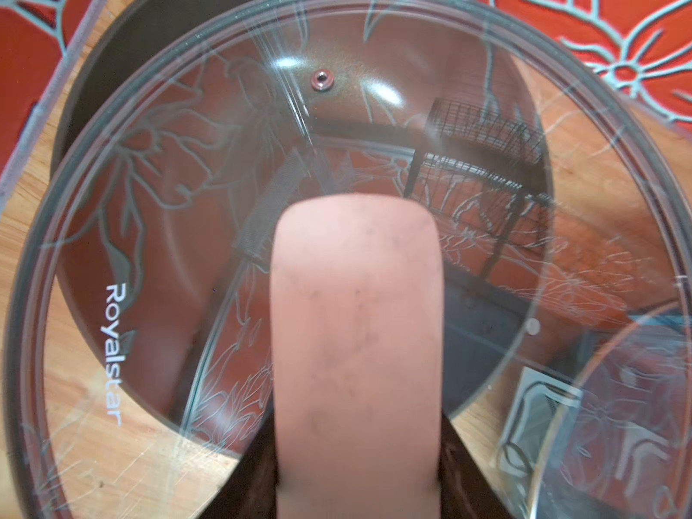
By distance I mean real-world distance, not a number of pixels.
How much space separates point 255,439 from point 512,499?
0.253m

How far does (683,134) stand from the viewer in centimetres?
32.6

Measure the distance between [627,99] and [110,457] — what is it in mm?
649

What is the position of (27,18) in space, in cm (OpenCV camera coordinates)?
(-28.6, -20.3, 26.6)

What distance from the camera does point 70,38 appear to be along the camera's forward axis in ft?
0.983

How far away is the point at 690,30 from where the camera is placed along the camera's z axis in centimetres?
25.3

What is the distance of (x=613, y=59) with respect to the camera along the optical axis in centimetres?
30.4

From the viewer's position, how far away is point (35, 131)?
29.7 centimetres

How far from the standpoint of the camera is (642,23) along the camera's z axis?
10.39 inches

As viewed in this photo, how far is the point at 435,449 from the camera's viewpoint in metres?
0.073

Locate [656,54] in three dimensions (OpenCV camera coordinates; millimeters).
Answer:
(323, -199, 281)

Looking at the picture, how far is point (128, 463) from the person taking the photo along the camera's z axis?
274 mm

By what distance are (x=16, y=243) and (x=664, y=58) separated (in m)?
0.649

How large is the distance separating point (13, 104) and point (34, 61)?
4.3 cm

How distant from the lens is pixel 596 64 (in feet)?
1.039

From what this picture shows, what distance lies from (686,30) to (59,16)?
0.601 meters

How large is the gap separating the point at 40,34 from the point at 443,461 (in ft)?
1.473

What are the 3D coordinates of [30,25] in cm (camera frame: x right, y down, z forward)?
(-28.8, -20.0, 27.0)
